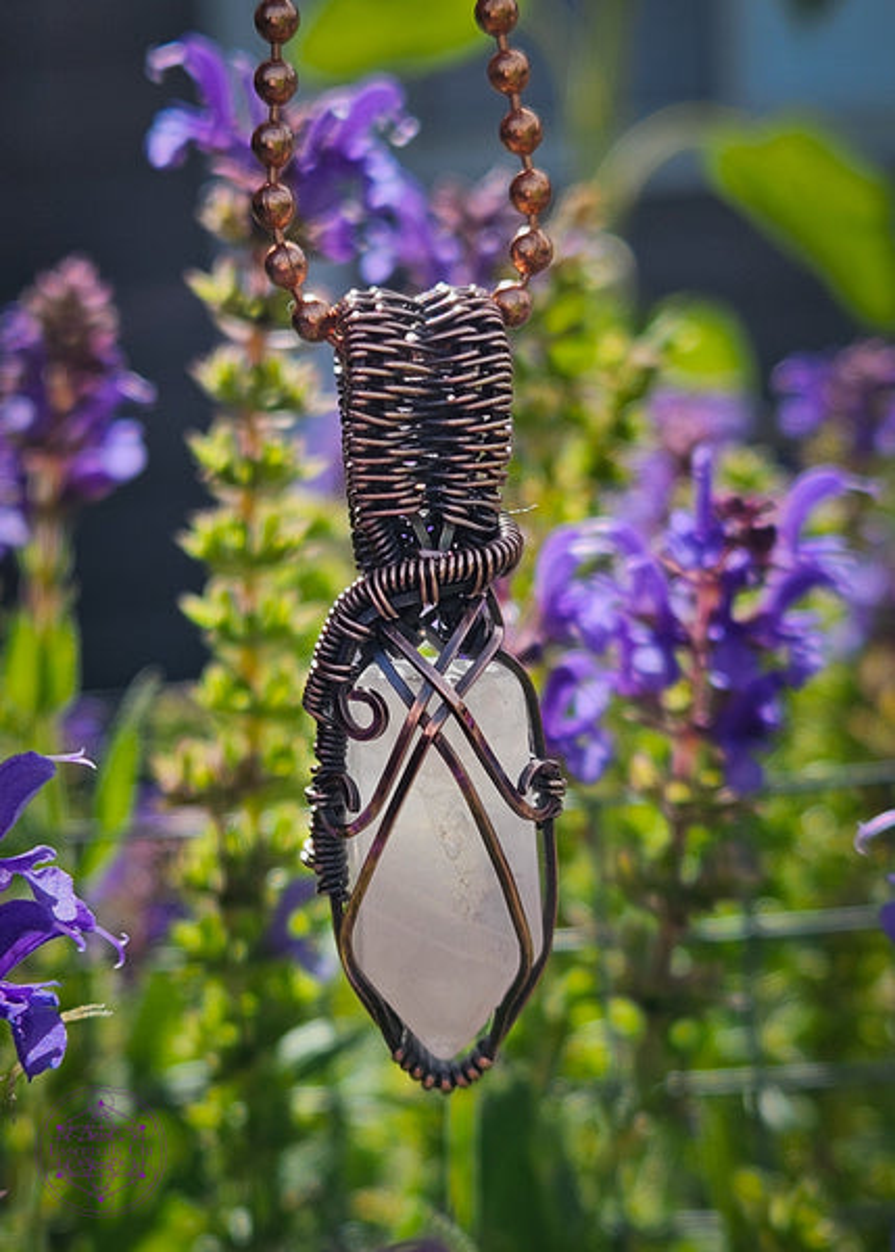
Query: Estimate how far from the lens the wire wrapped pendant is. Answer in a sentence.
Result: The distance from the camera to the wire wrapped pendant is 180 mm.
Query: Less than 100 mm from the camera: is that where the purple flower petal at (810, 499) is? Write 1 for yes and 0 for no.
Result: 0
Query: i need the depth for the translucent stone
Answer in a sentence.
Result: The image puts the translucent stone at a depth of 183 mm.
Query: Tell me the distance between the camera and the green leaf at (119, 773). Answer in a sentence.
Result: The depth of the green leaf at (119, 773) is 249 mm.
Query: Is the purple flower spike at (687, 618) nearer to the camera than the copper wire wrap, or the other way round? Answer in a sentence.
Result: Out of the copper wire wrap and the purple flower spike at (687, 618), closest to the camera is the copper wire wrap.
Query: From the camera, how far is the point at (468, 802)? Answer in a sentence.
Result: Along the camera's viewing axis, the point at (468, 802) is 180 mm out.
